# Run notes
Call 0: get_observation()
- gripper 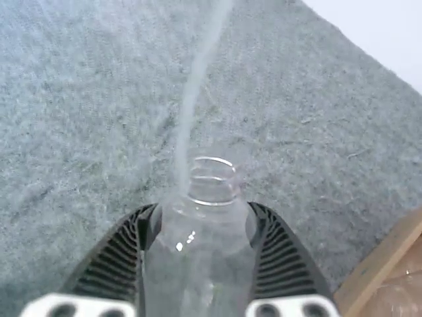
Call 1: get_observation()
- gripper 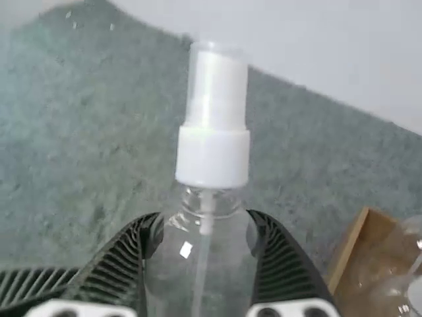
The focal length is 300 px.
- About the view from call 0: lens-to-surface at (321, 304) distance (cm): 7.6
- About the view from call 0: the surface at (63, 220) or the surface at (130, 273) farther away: surface at (63, 220)
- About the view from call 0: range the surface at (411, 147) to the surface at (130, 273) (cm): 34.6
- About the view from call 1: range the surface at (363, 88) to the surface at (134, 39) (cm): 40.4
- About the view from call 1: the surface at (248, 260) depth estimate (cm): 10.7
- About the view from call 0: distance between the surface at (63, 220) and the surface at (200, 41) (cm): 24.9
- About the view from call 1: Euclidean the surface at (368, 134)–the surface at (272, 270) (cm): 42.0
